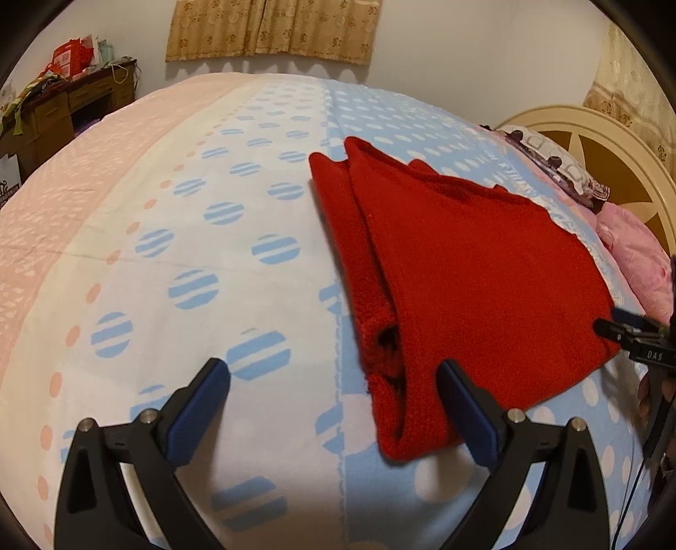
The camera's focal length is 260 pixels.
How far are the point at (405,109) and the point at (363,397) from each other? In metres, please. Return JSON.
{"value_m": 0.765}
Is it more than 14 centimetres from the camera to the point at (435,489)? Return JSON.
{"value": false}
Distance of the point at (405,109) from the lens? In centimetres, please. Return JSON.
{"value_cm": 58.7}
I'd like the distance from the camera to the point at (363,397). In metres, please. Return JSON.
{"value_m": 0.111}
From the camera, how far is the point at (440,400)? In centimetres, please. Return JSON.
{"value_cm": 9.6}
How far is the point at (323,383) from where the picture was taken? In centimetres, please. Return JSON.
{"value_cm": 11.3}
